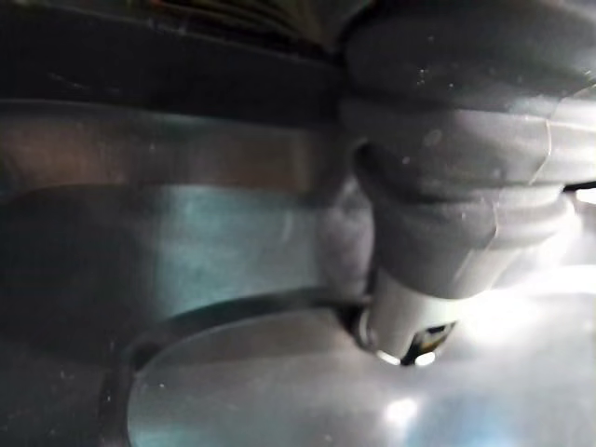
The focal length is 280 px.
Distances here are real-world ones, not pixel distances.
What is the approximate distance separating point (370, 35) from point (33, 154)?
10.1 cm

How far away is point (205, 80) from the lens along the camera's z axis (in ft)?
0.257

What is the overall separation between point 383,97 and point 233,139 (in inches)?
2.14

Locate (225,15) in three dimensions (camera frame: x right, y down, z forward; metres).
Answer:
(-0.019, -0.052, 0.068)

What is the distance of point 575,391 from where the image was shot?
16.0cm

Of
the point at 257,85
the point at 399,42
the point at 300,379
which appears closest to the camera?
the point at 399,42

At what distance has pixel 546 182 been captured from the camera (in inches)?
2.61

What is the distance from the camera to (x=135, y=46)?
6.7 cm

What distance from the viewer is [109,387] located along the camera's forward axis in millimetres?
106

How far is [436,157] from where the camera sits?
0.206 feet

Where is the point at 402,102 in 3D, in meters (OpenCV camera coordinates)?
(0.022, -0.029, 0.063)

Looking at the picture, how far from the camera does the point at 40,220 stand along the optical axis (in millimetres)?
92

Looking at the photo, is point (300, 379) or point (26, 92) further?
point (300, 379)

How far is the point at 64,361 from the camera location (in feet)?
0.328

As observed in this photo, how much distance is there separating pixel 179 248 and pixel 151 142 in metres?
0.038

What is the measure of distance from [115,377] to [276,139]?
0.108 metres

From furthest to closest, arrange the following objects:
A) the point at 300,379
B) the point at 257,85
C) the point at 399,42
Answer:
1. the point at 300,379
2. the point at 257,85
3. the point at 399,42

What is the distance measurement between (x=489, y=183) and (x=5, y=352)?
0.152 metres

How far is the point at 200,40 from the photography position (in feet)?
0.220

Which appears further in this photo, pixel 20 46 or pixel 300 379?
pixel 300 379

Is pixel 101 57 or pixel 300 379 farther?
pixel 300 379

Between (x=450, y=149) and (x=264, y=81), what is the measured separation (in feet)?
0.174

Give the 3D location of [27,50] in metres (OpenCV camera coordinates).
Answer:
(-0.066, -0.043, 0.065)
